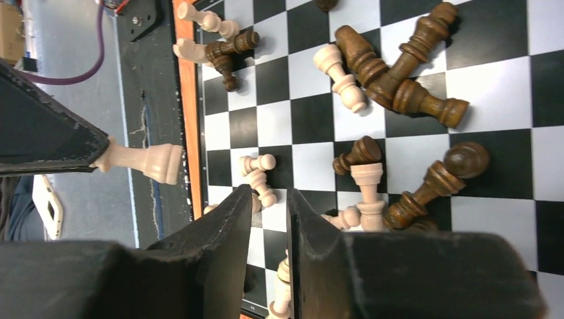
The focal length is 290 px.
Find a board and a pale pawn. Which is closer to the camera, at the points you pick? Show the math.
Board: pixel (494, 66), depth ≈ 13.1 cm
Pale pawn: pixel (328, 58), depth ≈ 16.6 cm
Comparison: 13.1 < 16.6
Answer: board
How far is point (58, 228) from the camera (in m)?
0.57
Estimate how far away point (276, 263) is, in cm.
21.5
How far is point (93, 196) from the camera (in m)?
0.46
